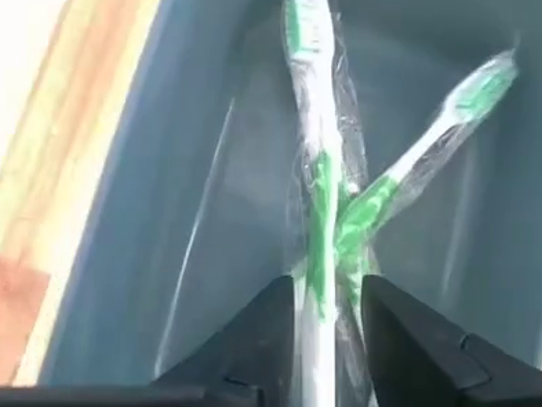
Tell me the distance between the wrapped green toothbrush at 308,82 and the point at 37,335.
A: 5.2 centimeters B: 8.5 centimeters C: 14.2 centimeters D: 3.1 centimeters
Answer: C
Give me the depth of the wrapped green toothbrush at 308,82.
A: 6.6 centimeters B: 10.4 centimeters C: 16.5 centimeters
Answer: C
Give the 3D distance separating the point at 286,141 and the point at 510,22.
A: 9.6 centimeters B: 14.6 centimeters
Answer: A
